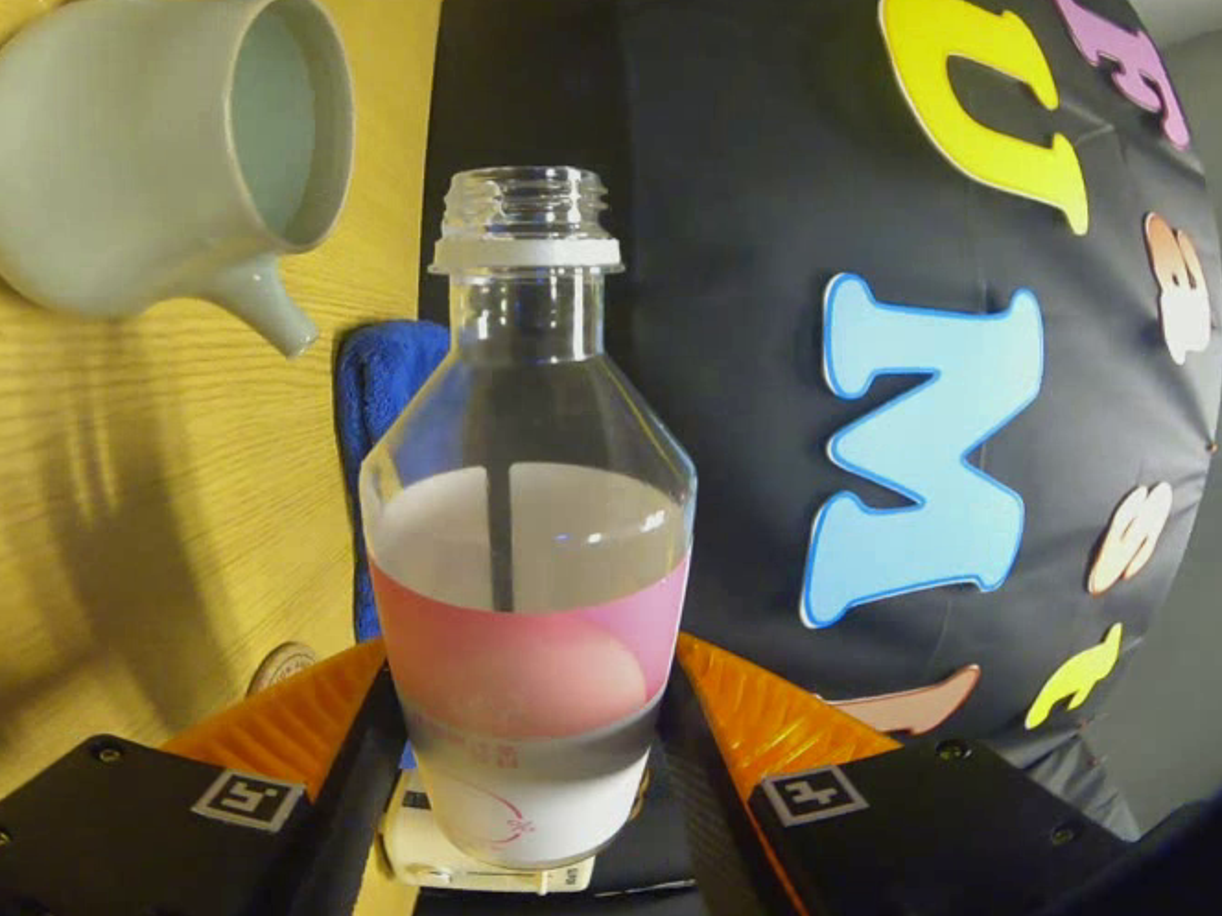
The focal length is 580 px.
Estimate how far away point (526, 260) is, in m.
0.082
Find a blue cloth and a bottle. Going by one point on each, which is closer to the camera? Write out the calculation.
Blue cloth: at (386, 358), depth ≈ 35.8 cm
Bottle: at (526, 478), depth ≈ 7.8 cm
Depths: 7.8 < 35.8
Closer: bottle
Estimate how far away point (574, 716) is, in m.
0.081
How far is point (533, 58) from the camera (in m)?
0.441
